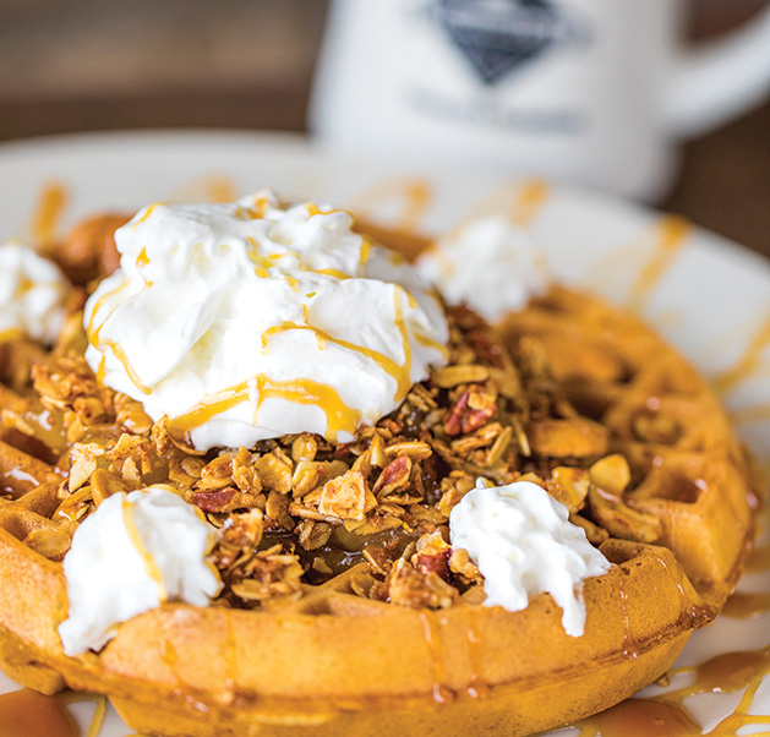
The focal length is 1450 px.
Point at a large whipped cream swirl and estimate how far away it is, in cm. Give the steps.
Position in the image: (260, 322)
Endpoints: (86, 307), (446, 339)
Span in the image = √((446 − 86)² + (339 − 307)²) = 361 px
True span ≈ 7.8 cm
Depth = focal length × true span / span in the image = 1450 × 7.8 / 361 = 31.3 cm
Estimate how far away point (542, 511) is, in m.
0.304
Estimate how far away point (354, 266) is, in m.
0.326
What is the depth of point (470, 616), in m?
0.291
